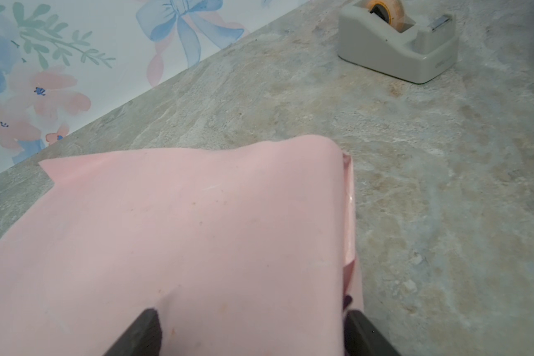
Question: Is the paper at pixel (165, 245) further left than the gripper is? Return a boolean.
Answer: True

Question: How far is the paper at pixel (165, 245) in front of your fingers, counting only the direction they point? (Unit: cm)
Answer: 3.3cm

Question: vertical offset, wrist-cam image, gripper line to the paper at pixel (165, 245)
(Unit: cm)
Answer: Up: 0.3cm

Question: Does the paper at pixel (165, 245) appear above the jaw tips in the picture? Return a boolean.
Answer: True

